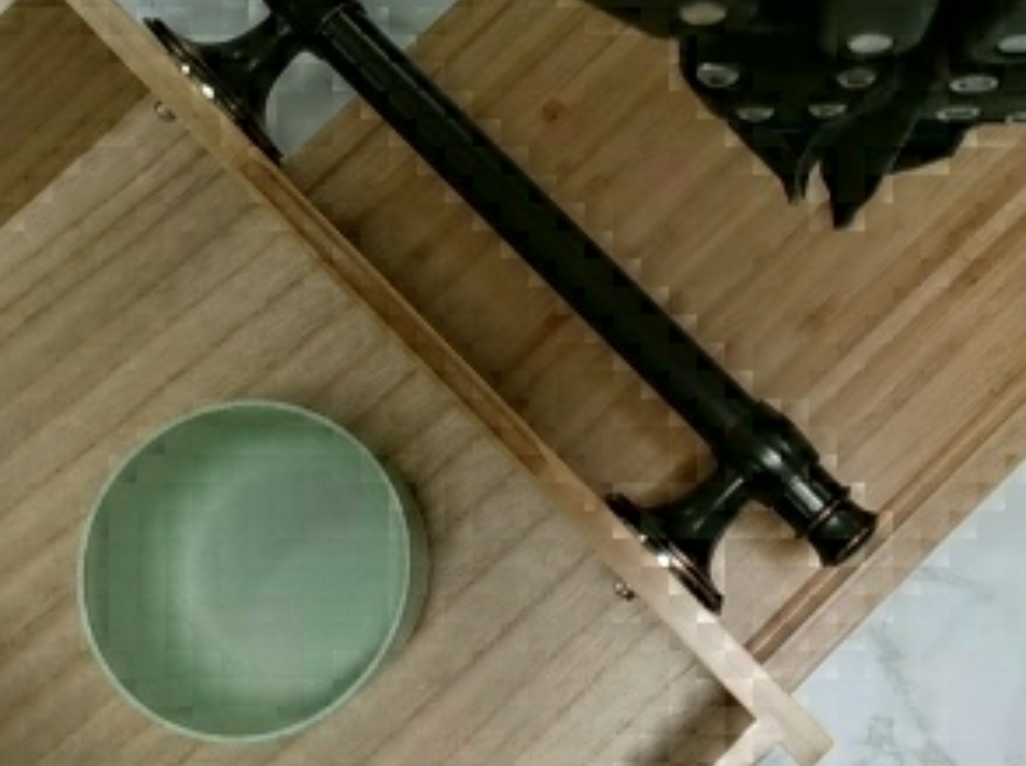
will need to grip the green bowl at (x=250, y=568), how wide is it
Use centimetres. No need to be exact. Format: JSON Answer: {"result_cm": 11}
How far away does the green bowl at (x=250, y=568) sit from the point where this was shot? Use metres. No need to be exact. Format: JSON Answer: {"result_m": 0.40}
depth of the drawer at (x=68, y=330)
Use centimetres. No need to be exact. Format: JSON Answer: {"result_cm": 43}
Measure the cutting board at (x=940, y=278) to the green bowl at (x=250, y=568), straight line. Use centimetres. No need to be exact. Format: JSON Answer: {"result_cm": 29}
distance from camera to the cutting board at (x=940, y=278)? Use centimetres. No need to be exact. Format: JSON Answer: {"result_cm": 43}
